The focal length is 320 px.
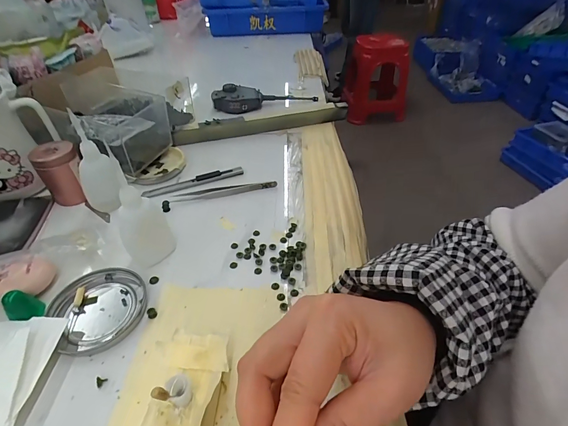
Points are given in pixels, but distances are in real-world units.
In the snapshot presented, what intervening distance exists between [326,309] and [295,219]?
20.2cm

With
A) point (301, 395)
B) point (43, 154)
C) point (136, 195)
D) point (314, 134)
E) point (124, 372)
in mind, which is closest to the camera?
point (301, 395)

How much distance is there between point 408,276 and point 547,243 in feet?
0.490

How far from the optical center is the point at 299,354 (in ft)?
0.495

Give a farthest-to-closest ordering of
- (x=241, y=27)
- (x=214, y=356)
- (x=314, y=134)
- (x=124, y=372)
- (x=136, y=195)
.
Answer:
(x=241, y=27)
(x=314, y=134)
(x=136, y=195)
(x=124, y=372)
(x=214, y=356)

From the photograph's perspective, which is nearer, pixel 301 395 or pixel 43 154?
pixel 301 395

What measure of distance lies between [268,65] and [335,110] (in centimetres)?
61.6

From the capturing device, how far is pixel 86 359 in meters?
0.244

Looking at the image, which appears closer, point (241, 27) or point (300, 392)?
point (300, 392)

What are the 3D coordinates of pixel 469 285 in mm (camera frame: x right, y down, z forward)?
(134, 52, 229)

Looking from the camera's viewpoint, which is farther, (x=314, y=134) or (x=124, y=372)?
(x=314, y=134)

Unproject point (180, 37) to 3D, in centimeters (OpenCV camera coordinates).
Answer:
(-31.1, -52.8, 95.6)

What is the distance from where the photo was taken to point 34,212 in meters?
0.368

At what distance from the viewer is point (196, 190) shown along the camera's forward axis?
15.72 inches

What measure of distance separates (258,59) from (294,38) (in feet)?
0.422

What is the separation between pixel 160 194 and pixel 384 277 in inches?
11.57

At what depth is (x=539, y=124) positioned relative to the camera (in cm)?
167.9

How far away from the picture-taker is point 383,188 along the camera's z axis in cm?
190.9

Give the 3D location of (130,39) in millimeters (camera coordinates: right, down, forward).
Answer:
(-390, -443, 811)

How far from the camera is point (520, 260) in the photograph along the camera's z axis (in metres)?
0.275

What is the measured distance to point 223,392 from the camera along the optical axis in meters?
0.226

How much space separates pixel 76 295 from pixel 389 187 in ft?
6.055

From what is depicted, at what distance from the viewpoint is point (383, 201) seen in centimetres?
190.2
